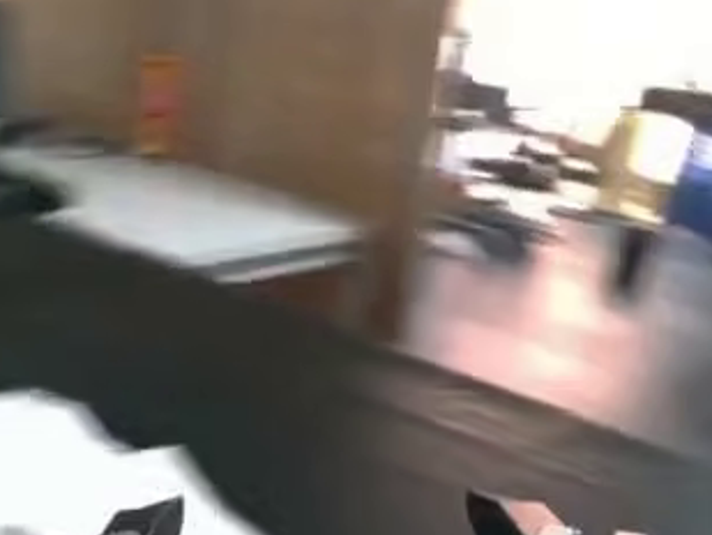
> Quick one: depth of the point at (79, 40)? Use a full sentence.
The camera is separated from the point at (79, 40) by 181.1 cm.
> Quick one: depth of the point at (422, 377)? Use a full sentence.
The camera is separated from the point at (422, 377) by 66.4 cm.
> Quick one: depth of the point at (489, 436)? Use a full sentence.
The camera is separated from the point at (489, 436) by 56.6 cm.
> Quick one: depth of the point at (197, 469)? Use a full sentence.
The camera is separated from the point at (197, 469) by 46.1 cm.
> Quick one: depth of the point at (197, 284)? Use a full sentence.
The camera is separated from the point at (197, 284) by 83.3 cm.
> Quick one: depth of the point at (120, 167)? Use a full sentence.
The camera is separated from the point at (120, 167) by 163.8 cm.
